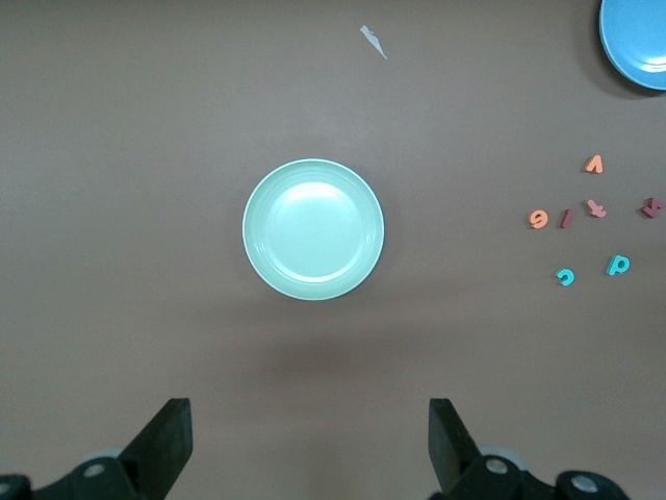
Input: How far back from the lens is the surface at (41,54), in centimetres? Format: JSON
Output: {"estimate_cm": 55.0}
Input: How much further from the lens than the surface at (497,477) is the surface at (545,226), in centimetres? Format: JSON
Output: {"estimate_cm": 49.2}
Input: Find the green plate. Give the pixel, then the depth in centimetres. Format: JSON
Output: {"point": [312, 229], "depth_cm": 58.0}
